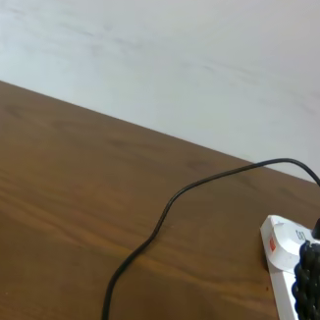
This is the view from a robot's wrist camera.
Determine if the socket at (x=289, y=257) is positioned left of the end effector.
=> Nope.
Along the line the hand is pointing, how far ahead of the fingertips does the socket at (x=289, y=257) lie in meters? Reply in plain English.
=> 0.186 metres in the pointing direction.
